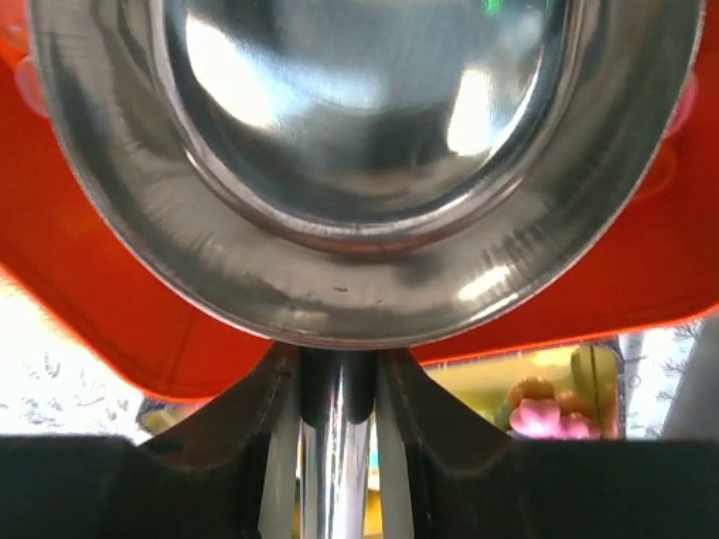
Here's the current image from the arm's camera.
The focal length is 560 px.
(1) What's the camera depth reading for the spot at (x=319, y=198)? Answer in cm.
Solution: approx. 11.8 centimetres
(2) In this image, which is closer: the spot at (x=162, y=27) or the spot at (x=3, y=447)?
Solution: the spot at (x=3, y=447)
(3) Estimate how far from the lens the spot at (x=469, y=211) is. Answer in cm.
Solution: approx. 11.6 centimetres
(4) Estimate the camera's range to the spot at (x=338, y=293). Answer in cm.
Solution: approx. 11.8 centimetres
(5) Estimate the distance that separates the spot at (x=469, y=211) and the spot at (x=319, y=198). Answer in cm.
Solution: approx. 3.2 centimetres
(6) Find the depth of the spot at (x=286, y=335). Answer in cm.
Solution: approx. 11.7 centimetres
(7) Guess how far the spot at (x=480, y=306) is from the lens. Answer in cm.
Solution: approx. 11.3 centimetres
